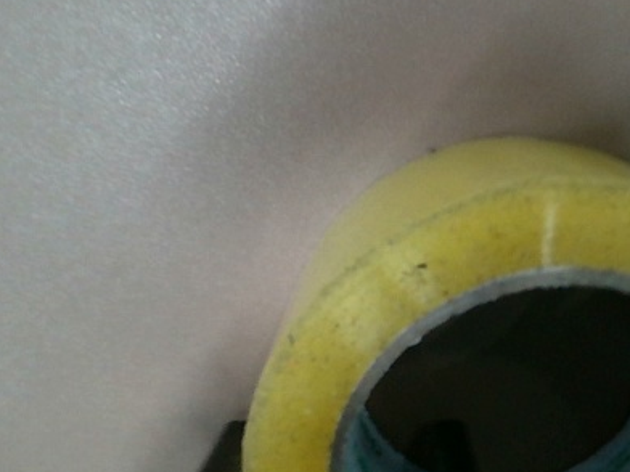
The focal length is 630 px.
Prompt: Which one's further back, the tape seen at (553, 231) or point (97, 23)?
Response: Point (97, 23), I'd say.

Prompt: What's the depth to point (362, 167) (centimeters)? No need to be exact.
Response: It's roughly 14 cm from the lens.

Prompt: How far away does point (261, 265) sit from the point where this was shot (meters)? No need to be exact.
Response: Estimated at 0.15 m.

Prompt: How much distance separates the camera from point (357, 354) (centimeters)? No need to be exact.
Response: The depth is 10 cm.

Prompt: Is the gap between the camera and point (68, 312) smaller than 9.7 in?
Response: yes

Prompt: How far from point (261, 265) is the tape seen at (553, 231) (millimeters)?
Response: The distance is about 75 mm.

